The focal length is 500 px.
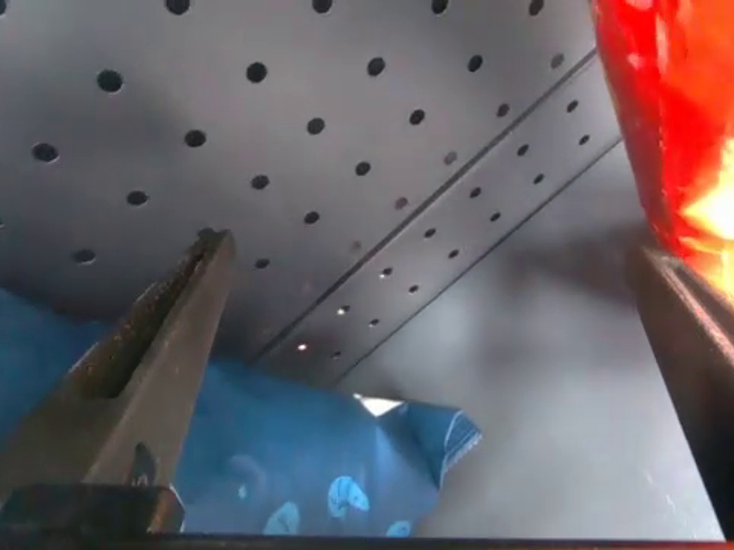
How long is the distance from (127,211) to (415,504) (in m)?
0.140

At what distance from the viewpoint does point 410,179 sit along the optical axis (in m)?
0.179

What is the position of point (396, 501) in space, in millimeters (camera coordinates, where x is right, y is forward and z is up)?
(11, 179, -82)

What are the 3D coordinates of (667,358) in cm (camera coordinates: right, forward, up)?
(6.3, 10.3, -1.8)

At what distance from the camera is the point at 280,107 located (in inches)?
5.56

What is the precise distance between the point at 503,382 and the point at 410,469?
0.054m

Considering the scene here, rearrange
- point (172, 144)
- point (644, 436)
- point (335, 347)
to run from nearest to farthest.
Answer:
point (172, 144) → point (644, 436) → point (335, 347)

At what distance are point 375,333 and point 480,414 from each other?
0.059 meters

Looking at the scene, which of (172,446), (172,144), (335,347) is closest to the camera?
(172,446)

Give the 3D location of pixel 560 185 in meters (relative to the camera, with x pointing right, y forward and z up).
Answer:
(0.086, 0.218, 0.039)

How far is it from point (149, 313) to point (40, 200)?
61 millimetres

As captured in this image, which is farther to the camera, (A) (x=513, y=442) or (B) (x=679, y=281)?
(A) (x=513, y=442)

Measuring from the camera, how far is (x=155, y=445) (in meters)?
0.086

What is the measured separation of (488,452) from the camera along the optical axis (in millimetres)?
203

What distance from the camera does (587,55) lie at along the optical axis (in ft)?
0.570

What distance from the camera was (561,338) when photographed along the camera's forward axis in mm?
203

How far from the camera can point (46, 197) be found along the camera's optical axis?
132 millimetres

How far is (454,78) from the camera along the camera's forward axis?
6.18 inches

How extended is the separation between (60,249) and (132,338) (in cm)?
7.1

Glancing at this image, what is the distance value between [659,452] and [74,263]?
0.653 feet

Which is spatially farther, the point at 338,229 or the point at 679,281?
the point at 338,229

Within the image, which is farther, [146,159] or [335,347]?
[335,347]

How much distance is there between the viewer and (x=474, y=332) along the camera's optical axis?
225 millimetres
